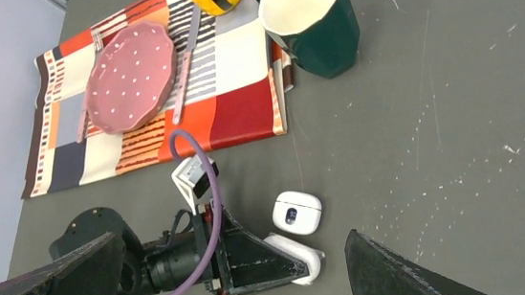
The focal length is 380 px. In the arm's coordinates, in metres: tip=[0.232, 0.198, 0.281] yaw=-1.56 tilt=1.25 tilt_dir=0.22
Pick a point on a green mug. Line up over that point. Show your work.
Green mug: at (297, 11)
Where the gripper would land: (378, 285)
Offset right in the image ≈ -0.033 m
Offset up in the image ≈ 0.273 m
Image right, in the arm's axes = (cos(yaw), sin(yaw)) = (cos(-1.56), sin(-1.56)) = (0.011, -1.000)
Image up, in the arm's axes = (-sin(yaw), cos(yaw)) = (1.000, 0.011)
Move = offset right × image right + offset up × image up = -0.033 × (0.011, -1.000) + 0.273 × (1.000, 0.011) = (0.273, 0.036) m
Goal = tip + move = (0.232, 0.198) + (0.273, 0.036) = (0.505, 0.234) m
Distance to move = √(0.273² + 0.036²) = 0.275 m
Lined up already (within 0.02 m)? 0.275 ≥ 0.02, so no
